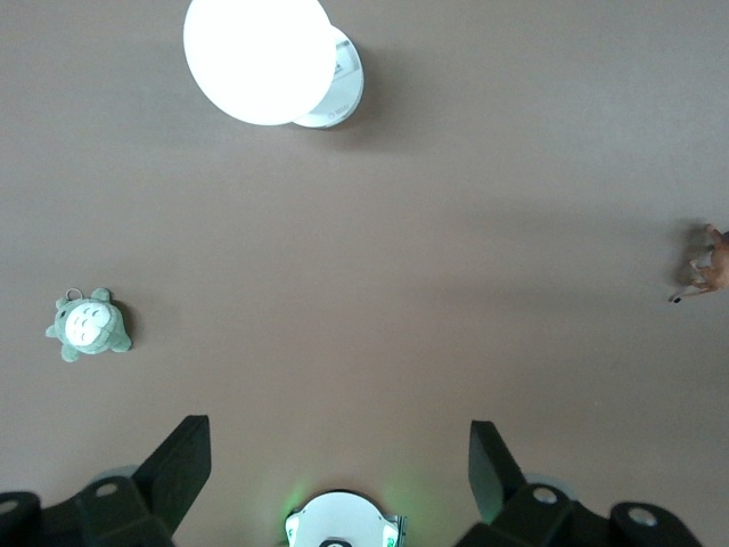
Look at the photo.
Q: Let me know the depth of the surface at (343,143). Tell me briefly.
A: 57.4 cm, roughly.
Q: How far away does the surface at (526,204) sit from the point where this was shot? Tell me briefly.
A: I'd say 58.3 cm.
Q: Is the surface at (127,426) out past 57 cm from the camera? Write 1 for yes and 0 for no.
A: 1
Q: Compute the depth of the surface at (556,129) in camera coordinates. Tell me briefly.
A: 55.5 cm.
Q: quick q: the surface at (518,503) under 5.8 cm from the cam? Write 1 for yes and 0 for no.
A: 0
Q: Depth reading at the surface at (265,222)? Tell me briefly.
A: Approximately 60.8 cm.
